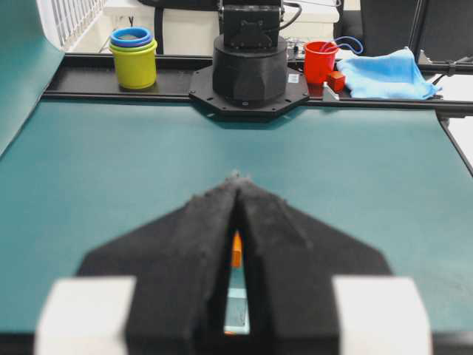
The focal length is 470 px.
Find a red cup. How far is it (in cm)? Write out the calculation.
Position in the image: (319, 61)
Edges: (304, 64), (334, 65)
Apparent size = sqrt((334 - 304)**2 + (65 - 64)**2) = 30 px
Real size ~ 5.6 cm
Distance = focal length * real size / apparent size = 470 * 5.6 / 30 = 87.7 cm
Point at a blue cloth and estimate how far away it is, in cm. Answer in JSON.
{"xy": [388, 74], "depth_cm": 91.1}
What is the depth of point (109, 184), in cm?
61.1
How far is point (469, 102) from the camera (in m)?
0.81
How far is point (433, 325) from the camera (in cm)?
8.7
